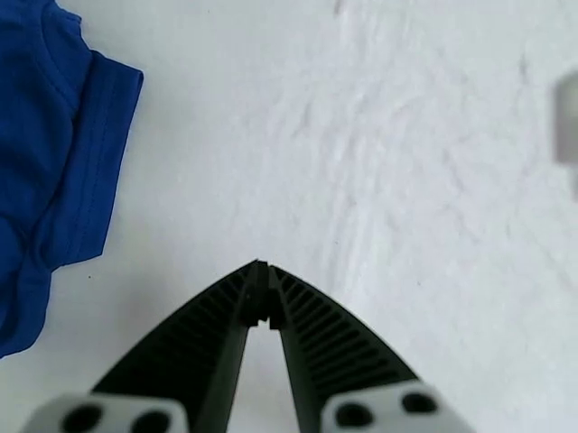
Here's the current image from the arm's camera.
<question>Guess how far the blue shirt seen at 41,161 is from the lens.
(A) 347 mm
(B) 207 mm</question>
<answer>(B)</answer>
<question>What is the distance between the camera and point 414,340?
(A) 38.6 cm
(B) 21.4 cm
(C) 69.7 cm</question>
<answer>(B)</answer>
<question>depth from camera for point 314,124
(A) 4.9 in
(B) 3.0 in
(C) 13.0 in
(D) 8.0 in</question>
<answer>(D)</answer>
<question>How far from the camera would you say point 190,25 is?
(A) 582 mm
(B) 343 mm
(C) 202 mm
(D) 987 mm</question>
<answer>(C)</answer>
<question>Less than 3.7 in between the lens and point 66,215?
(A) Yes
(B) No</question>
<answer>(B)</answer>
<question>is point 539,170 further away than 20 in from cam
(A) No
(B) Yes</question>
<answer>(A)</answer>
